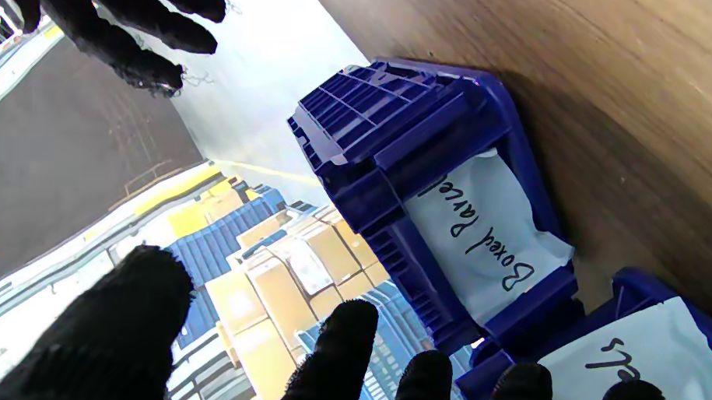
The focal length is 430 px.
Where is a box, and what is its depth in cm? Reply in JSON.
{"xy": [259, 348], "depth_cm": 54.0}
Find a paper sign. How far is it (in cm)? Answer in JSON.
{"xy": [494, 252], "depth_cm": 34.7}
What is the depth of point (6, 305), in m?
0.636
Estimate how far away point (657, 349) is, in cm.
23.2
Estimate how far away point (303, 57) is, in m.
0.754
